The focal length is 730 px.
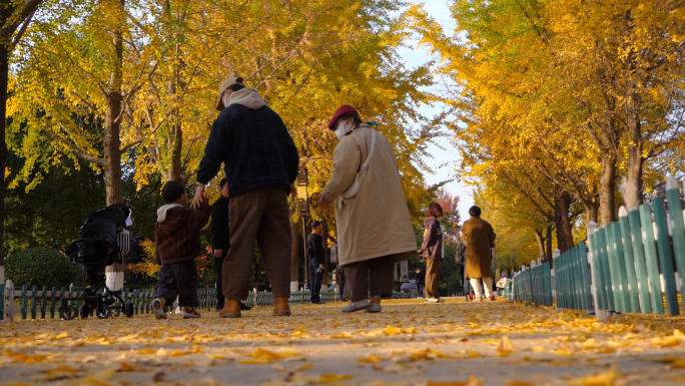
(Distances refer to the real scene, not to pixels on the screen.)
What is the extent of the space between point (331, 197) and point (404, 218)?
2.62ft

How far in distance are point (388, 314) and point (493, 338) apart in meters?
3.53

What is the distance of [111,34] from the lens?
14.0 meters

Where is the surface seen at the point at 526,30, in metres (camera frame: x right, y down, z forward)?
(4.21, -3.71, 16.78)

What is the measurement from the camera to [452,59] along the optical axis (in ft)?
63.6

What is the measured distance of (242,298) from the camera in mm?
7246

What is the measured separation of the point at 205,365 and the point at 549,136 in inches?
634

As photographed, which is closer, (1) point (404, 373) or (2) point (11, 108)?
(1) point (404, 373)

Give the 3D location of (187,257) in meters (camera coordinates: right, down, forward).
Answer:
(-1.74, 0.72, 8.26)

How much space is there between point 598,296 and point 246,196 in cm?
337

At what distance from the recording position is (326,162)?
2044cm

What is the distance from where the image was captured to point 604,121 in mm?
15914

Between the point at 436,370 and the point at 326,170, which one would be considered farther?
the point at 326,170

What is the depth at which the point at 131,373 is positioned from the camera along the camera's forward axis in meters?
2.92

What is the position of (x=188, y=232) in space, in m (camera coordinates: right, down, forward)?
(-1.74, 0.44, 8.28)

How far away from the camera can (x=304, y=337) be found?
4555 millimetres

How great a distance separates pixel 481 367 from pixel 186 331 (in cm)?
302

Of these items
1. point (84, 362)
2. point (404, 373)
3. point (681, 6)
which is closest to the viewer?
point (404, 373)

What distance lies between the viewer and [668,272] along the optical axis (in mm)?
4859

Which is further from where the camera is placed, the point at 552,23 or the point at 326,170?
the point at 326,170

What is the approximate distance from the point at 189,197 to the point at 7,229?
10.3m

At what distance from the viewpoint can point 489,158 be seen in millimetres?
23312

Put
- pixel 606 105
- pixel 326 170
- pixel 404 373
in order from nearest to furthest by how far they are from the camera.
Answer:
pixel 404 373 < pixel 606 105 < pixel 326 170
